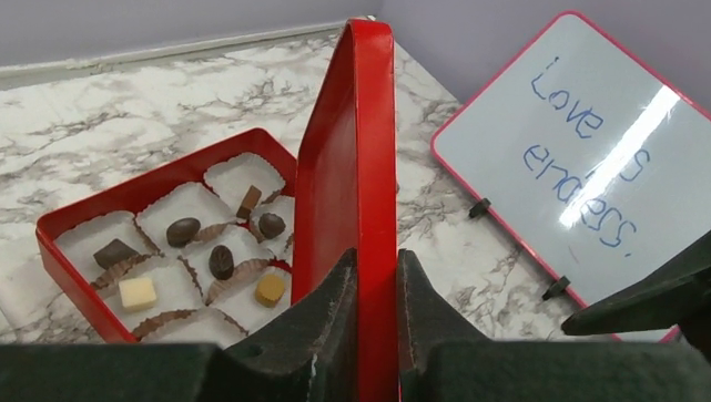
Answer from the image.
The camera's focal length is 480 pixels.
* **the surface at (683, 295) camera distance:** 8 inches
* **sensor-to-surface at (119, 198) distance:** 19 inches
* **the surface at (576, 162) depth value:** 25 inches
